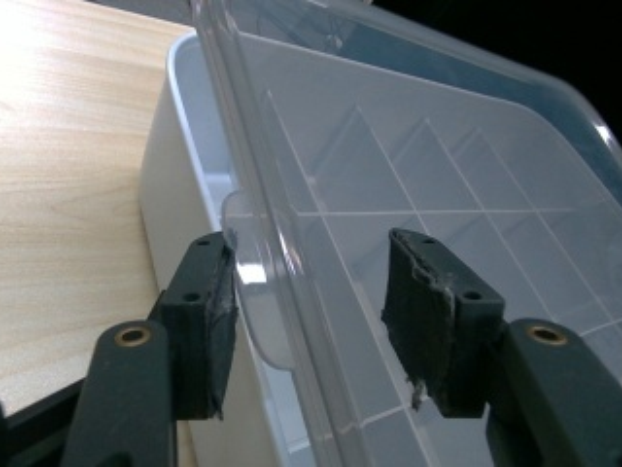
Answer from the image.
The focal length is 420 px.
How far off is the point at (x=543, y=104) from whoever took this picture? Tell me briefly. The point at (x=543, y=104) appears at a camera distance of 29.6 centimetres.
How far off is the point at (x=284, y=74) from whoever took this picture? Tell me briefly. The point at (x=284, y=74) appears at a camera distance of 18.3 centimetres.
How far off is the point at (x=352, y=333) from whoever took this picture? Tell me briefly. The point at (x=352, y=333) appears at a camera distance of 13.9 centimetres.
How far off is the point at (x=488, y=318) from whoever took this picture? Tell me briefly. The point at (x=488, y=318) appears at a camera distance of 7.3 centimetres.
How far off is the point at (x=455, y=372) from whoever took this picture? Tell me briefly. The point at (x=455, y=372) appears at a camera distance of 7.6 centimetres.
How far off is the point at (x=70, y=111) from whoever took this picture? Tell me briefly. The point at (x=70, y=111) appears at a camera distance of 21.2 centimetres.
